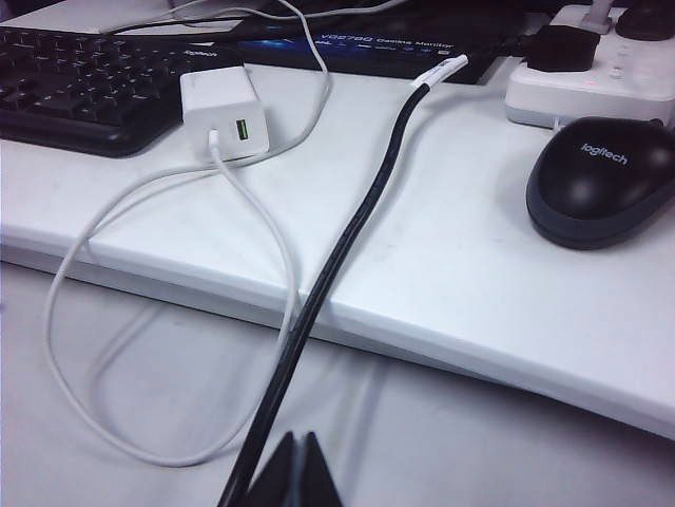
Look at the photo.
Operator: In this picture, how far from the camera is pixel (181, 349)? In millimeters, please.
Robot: It's 236 mm away.
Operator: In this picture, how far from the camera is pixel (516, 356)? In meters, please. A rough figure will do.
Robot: About 0.17 m from the camera.
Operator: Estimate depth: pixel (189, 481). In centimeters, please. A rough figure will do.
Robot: It's roughly 19 cm from the lens.
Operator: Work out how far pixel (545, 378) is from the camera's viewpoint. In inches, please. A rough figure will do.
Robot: The depth is 7 in.
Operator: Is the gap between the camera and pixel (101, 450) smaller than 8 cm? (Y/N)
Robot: N.
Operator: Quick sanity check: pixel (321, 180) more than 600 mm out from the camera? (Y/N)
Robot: N.
